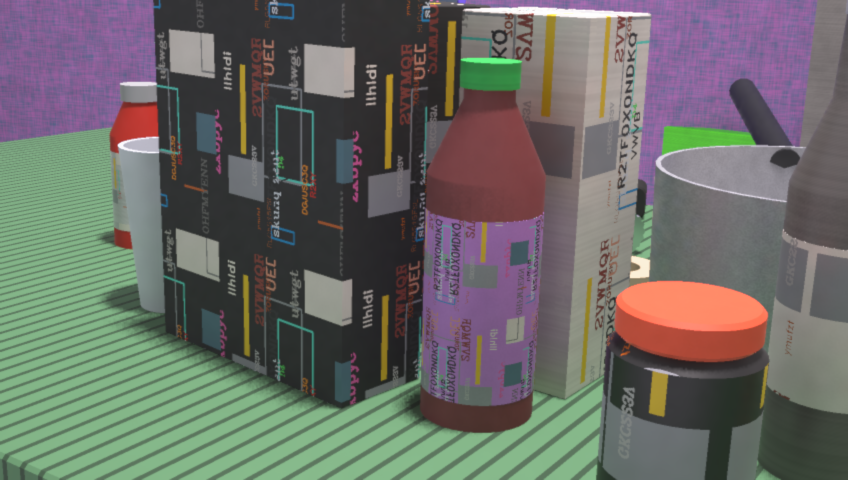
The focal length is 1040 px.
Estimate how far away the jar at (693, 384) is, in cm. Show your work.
Actual span ≈ 6.2 cm
Opposite edges: (604, 377), (765, 390)
Span in pixels = √((765 - 604)² + (390 - 377)²) = 162 px
Depth = focal length · actual span / span in pixels = 1040 · 6.2 / 162 = 39.8 cm
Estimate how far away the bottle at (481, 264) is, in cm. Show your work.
Actual span ≈ 18.8 cm
Opposite edges: (473, 432), (492, 58)
Span in pixels = √((492 - 473)² + (432 - 58)²) = 374 px
Depth = focal length · actual span / span in pixels = 1040 · 18.8 / 374 = 52.3 cm
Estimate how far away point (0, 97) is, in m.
3.377
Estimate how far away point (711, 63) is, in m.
3.068
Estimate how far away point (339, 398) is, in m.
0.551
